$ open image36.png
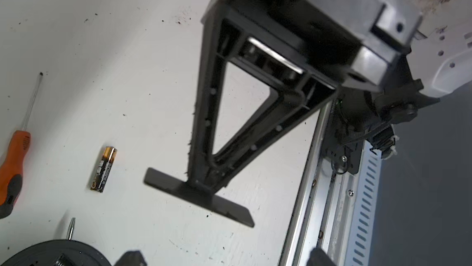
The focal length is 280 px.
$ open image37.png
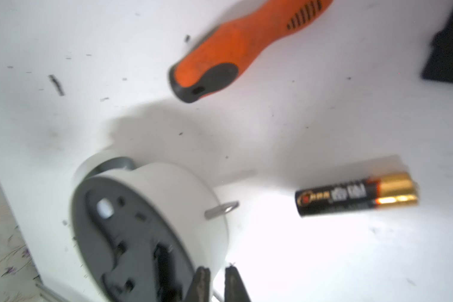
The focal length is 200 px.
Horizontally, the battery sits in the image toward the right.
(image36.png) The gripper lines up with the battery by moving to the left.
